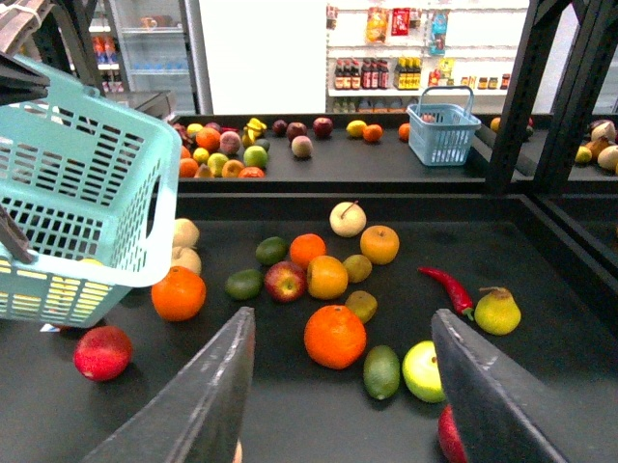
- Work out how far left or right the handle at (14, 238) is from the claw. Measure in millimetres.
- 255mm left
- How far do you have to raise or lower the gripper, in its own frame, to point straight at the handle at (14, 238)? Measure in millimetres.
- 92mm down
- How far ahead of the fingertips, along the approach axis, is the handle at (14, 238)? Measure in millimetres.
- about 198mm
